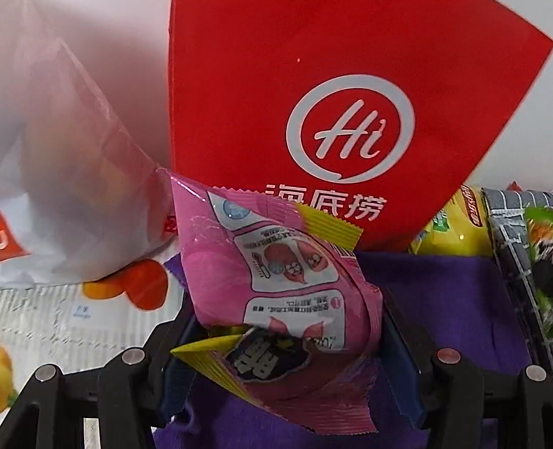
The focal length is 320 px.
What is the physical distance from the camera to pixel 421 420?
5.9cm

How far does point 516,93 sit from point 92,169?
0.291m

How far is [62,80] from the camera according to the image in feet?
0.483

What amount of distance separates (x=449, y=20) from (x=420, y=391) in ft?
0.565

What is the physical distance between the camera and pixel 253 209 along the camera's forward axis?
0.336ft

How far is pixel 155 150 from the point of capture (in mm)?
307

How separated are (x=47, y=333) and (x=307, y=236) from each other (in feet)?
0.825

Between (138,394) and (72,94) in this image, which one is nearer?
(138,394)

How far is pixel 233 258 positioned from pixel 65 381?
6.2cm

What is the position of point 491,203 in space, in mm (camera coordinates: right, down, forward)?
(276, -25, 341)

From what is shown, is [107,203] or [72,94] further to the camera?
[107,203]

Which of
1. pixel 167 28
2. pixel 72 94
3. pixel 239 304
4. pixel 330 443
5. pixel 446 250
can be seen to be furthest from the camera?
pixel 446 250

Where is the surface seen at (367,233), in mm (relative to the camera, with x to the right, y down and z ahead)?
(79, 8, 270)

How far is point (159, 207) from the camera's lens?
0.271 meters

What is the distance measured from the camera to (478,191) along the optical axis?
14.62 inches

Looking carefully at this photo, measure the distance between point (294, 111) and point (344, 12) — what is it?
2.60 inches

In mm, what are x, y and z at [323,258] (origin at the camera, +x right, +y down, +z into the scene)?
(14, 10, 95)

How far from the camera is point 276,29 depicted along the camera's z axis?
0.443 feet

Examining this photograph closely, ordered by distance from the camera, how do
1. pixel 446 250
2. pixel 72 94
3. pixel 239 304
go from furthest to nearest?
pixel 446 250 > pixel 72 94 > pixel 239 304

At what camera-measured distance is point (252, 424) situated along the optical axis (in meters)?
0.203

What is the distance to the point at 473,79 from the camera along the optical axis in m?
0.153

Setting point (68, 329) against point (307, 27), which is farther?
point (68, 329)

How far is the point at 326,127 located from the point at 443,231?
209 millimetres
